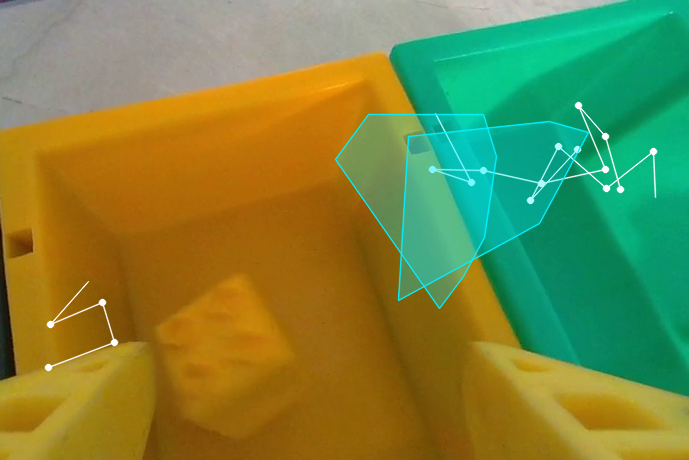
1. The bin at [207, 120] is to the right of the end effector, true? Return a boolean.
False
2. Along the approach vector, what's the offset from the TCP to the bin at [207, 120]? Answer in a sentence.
The remaining forward travel before the fingers are even with the bin at [207, 120] is 2.6 inches.
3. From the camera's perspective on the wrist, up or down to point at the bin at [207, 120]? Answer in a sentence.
To face the bin at [207, 120] head-on, the arm should shift in its camera frame up.
